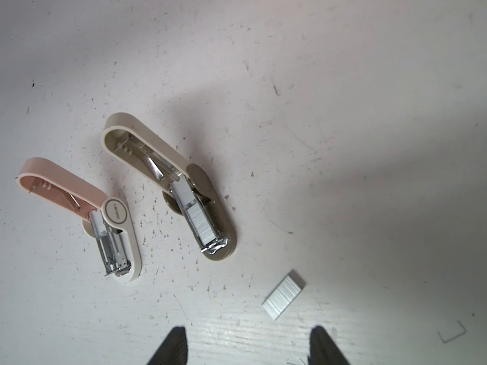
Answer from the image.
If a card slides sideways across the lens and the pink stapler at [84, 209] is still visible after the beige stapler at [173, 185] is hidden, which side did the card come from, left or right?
Right
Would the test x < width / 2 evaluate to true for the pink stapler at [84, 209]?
Yes
